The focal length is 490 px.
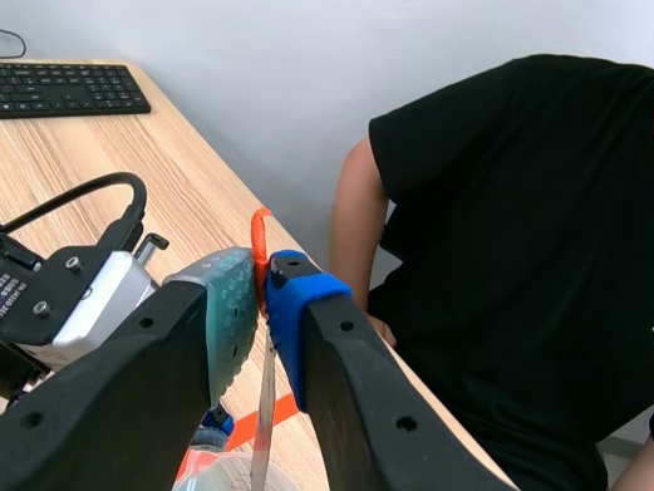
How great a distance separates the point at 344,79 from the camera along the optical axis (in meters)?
0.83

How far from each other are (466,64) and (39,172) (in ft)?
2.13

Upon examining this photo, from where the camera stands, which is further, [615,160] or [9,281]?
[615,160]

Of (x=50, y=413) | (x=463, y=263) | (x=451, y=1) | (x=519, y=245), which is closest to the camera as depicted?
(x=50, y=413)

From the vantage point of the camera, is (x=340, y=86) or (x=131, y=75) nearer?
(x=131, y=75)

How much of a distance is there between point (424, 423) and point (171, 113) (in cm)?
76.0

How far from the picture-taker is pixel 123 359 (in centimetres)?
7.2

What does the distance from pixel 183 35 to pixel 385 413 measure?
83.8 cm

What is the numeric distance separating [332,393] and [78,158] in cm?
61.4

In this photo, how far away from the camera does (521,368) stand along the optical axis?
0.64 m

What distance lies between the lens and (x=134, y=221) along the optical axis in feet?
0.71

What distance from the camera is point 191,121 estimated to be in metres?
0.87

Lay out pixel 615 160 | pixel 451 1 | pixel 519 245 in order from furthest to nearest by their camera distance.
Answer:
pixel 451 1 → pixel 519 245 → pixel 615 160

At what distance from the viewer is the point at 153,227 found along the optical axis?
1.824 ft

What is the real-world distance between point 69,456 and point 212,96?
2.799ft

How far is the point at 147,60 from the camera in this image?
2.656ft

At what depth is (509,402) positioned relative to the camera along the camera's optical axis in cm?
65.6

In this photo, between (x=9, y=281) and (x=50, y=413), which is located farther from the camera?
(x=9, y=281)

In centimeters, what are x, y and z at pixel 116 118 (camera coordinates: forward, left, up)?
(68.7, 29.9, 18.0)

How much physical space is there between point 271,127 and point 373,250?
0.31 m

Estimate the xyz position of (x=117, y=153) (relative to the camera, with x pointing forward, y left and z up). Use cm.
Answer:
(63.1, 27.3, 11.9)

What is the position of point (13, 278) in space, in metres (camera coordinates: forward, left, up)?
(0.224, 0.148, -0.015)

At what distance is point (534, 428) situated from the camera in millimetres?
663
